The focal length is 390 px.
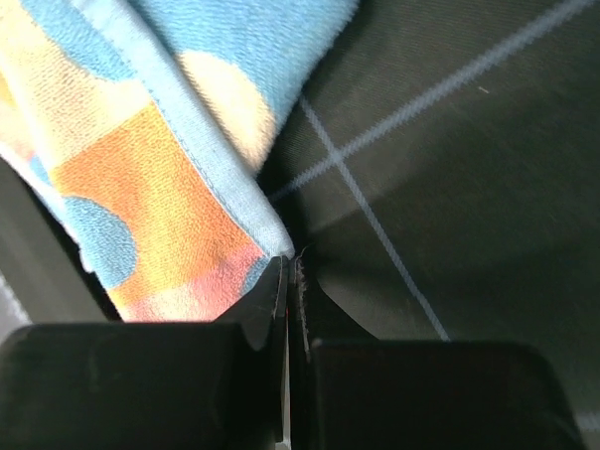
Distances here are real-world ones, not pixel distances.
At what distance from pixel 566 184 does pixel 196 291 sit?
0.128 m

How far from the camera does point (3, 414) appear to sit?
0.029m

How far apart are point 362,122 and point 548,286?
0.236ft

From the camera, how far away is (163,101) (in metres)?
0.124

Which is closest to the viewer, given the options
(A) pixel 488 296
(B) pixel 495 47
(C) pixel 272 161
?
(B) pixel 495 47

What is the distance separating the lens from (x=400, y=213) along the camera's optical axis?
0.125 m

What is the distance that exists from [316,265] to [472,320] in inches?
2.24

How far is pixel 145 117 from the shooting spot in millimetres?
130

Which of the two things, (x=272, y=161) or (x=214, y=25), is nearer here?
(x=214, y=25)

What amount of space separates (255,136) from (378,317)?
78mm

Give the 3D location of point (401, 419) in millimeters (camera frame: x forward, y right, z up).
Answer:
(30, 8, -15)

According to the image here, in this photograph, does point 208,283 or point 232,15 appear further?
point 208,283

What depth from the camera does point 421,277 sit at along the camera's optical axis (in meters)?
0.129

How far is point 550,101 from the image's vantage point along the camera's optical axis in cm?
9.5

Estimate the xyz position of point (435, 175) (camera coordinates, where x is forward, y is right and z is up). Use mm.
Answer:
(116, 40, 15)

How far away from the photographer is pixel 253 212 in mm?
134

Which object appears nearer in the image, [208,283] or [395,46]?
[395,46]

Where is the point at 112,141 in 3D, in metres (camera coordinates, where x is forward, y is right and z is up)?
(0.137, -0.067, 0.030)

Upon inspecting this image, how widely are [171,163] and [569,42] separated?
4.66 inches

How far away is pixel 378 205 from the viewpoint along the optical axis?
12.8 centimetres

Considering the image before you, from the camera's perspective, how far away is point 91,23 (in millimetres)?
121

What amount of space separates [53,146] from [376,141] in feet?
0.382

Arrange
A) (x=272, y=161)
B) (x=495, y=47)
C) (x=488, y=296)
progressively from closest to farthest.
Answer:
(x=495, y=47), (x=488, y=296), (x=272, y=161)
